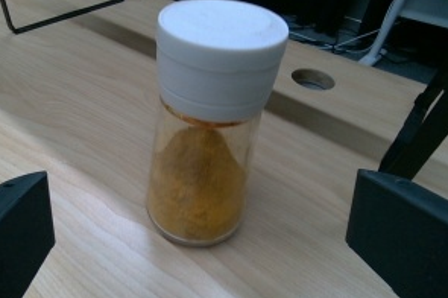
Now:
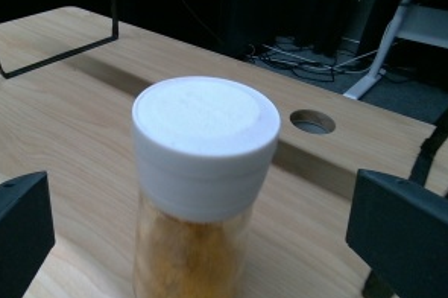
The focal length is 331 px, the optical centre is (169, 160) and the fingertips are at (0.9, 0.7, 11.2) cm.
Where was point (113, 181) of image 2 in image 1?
[123, 125]
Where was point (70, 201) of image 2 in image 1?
[84, 140]
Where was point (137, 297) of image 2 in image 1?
[150, 215]
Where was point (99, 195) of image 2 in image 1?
[111, 136]
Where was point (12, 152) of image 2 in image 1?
[26, 99]
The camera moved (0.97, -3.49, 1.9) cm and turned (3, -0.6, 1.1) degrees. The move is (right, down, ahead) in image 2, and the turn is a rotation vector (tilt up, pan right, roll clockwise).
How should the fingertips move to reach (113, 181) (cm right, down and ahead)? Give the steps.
Same point in image 1: (123, 125)
Lens distortion: small
Without the rotation = (123, 125) rotated by (-3, 0.6, -1.1) degrees = (126, 143)
Parallax in y = 143 - 181 = -38 px
Pixels from centre = 143 - 160 = -17 px
Depth = (focal length * move down - pixels from centre * move ahead) / parallax = (331 * (-3.49) - (-17) * 1.9) / (-38) = (-1155.19 - (-32.3)) / (-38) = -1122.89 / (-38) = 29.5 cm
Right of the camera = (x - centre x) * depth / focal length = (113 - 169) * 29.5 / 331 = -5.0 cm
Down from the camera = (y - centre y) * depth / focal length = (181 - 160) * 29.5 / 331 = 1.9 cm
Offset = (right, down, depth) - fingertips = (-5.0, 1.9, 29.5) - (0.9, 0.7, 11.2) = (-5.9, 1.2, 18.3) cm
Is that point where the fingertips would close? no
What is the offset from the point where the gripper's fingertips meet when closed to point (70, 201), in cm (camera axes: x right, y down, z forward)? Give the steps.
Same point in image 1: (84, 140)
Lens distortion: small
Without the rotation = (84, 140) rotated by (-3, 0.6, -1.1) degrees = (88, 159)
Parallax in y = 159 - 201 = -42 px
Pixels from centre = 159 - 160 = -1 px
Depth = (focal length * move down - pixels from centre * move ahead) / parallax = (331 * (-3.49) - (-1) * 1.9) / (-42) = (-1155.19 - (-1.9)) / (-42) = -1153.29 / (-42) = 27.5 cm
Right of the camera = (x - centre x) * depth / focal length = (70 - 169) * 27.5 / 331 = -8.2 cm
Down from the camera = (y - centre y) * depth / focal length = (201 - 160) * 27.5 / 331 = 3.4 cm
Offset = (right, down, depth) - fingertips = (-8.2, 3.4, 27.5) - (0.9, 0.7, 11.2) = (-9.1, 2.7, 16.3) cm
Is that point where the fingertips would close? no
